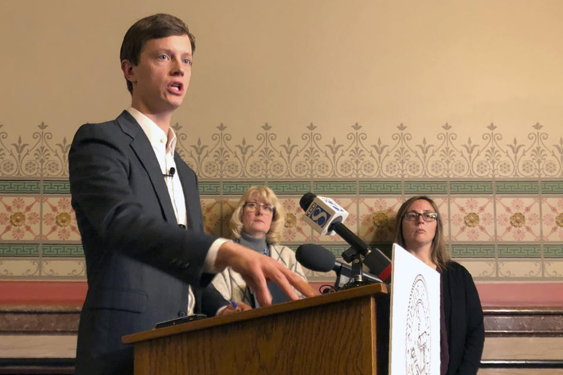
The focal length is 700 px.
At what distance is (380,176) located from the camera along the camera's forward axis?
432 cm

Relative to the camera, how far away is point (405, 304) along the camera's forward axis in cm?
120

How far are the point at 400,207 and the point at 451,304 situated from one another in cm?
64

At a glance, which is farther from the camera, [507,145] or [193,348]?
[507,145]

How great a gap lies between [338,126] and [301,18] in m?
0.75

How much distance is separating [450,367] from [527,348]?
534 millimetres

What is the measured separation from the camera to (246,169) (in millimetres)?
4289

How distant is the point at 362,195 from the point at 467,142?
0.75 meters

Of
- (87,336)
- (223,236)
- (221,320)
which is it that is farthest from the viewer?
(223,236)

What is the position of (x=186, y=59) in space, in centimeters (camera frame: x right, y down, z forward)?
(-26, -35, 191)

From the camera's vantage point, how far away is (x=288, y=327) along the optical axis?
1.19m

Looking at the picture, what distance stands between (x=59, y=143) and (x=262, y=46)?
55.0 inches

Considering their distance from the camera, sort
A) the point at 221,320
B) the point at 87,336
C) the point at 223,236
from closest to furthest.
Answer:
the point at 221,320 → the point at 87,336 → the point at 223,236

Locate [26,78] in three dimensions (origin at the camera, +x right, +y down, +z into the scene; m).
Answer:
(-1.59, -0.68, 4.35)

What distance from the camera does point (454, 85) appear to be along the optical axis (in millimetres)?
4453

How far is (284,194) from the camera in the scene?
4.28m

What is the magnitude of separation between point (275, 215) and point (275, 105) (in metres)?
0.72

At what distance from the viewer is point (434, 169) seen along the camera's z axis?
14.3 feet

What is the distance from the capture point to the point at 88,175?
1.56 m

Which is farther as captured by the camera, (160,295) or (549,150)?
(549,150)

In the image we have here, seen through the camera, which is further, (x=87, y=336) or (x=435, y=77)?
(x=435, y=77)

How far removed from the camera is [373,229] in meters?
4.27

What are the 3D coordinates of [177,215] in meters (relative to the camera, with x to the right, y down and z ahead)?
(-0.26, 0.07, 1.78)
